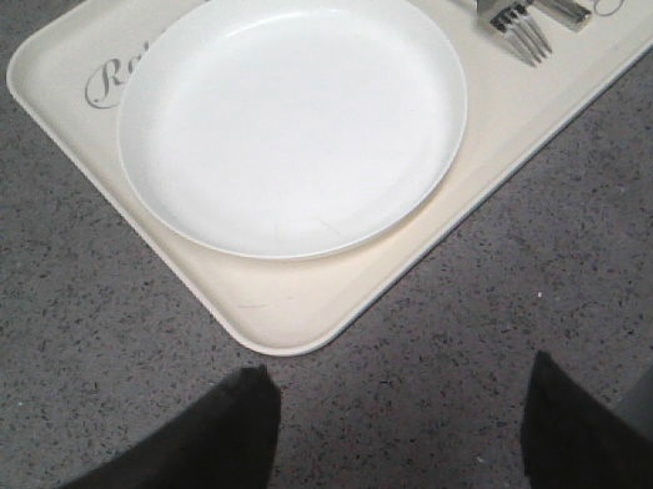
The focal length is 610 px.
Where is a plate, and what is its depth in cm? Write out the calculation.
Position in the image: (290, 127)
Endpoints: (117, 129), (463, 129)
Size in pixels = 463 - 117 = 346 px
Real size ≈ 18.2 cm
Depth = focal length · real size / size in pixels = 610 · 18.2 / 346 = 32.1 cm
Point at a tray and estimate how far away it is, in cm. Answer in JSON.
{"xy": [281, 308], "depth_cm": 29.6}
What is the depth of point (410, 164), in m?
0.32
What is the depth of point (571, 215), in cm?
31.0
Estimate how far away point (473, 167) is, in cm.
32.5
